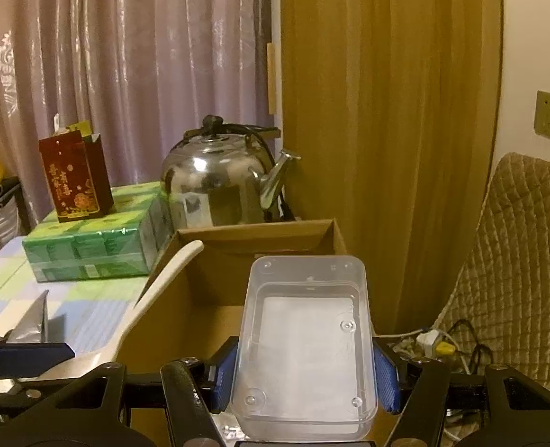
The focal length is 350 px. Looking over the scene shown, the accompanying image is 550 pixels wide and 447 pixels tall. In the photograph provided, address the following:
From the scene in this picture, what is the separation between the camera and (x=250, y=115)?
1.470 m

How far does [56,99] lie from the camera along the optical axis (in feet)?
4.437

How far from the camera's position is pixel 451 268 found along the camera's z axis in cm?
85.9

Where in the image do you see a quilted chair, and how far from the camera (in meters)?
(543,273), 0.482 meters

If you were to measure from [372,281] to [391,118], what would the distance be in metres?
0.407

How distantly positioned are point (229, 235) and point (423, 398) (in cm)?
39.6

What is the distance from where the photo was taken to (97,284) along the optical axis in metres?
0.576

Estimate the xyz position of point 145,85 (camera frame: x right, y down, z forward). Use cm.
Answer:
(-57.8, -61.7, 141.9)

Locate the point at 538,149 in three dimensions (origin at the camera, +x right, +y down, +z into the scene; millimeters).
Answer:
(520, -166, 556)

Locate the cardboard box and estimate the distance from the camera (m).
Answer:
(258, 235), 0.452 m

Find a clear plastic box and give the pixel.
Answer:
(306, 340)

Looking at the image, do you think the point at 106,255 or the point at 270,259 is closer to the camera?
the point at 270,259

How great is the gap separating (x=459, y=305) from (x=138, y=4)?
1.643 meters

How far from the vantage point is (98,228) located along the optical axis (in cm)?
57.0

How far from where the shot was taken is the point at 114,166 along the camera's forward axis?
1.529 m

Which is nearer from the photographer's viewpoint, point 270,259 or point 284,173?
point 270,259

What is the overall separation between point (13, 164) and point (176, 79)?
3.176ft

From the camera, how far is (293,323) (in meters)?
0.128

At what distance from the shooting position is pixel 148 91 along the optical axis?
1436 mm

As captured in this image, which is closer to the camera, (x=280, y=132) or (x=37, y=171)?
(x=280, y=132)
